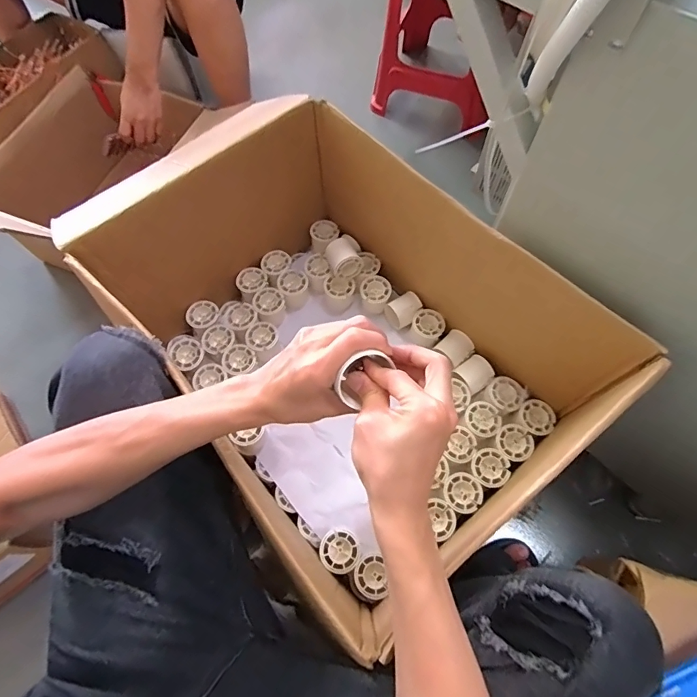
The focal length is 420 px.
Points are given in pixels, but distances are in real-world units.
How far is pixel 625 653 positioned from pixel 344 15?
2062mm

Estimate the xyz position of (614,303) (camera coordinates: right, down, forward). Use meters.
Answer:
(0.492, -0.083, 0.773)

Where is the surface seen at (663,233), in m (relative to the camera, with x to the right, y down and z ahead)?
(0.506, -0.184, 0.671)

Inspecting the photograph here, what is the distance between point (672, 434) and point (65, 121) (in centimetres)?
145.3

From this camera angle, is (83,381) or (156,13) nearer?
(83,381)

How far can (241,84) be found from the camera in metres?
0.97

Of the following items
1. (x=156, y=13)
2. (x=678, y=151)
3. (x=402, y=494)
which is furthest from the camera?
(x=156, y=13)

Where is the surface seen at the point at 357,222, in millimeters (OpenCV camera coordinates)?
(16, -236, 782)

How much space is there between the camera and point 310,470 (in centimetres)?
66.2

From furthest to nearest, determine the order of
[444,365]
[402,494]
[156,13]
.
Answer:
[156,13] > [444,365] > [402,494]

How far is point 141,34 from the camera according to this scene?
0.83 m

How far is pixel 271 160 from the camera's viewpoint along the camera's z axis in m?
0.65

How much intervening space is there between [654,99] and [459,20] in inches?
14.03

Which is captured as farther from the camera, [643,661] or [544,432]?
[544,432]

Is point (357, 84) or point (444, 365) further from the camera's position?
point (357, 84)

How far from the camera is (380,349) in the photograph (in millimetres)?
337

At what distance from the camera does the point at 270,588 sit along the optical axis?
1.915 feet

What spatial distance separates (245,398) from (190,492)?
0.15 meters

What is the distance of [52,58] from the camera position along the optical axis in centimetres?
101.1

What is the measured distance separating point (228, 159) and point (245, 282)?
223mm

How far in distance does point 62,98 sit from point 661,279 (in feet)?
4.33

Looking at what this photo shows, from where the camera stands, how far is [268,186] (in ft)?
2.25

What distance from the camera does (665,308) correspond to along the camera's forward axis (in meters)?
0.70
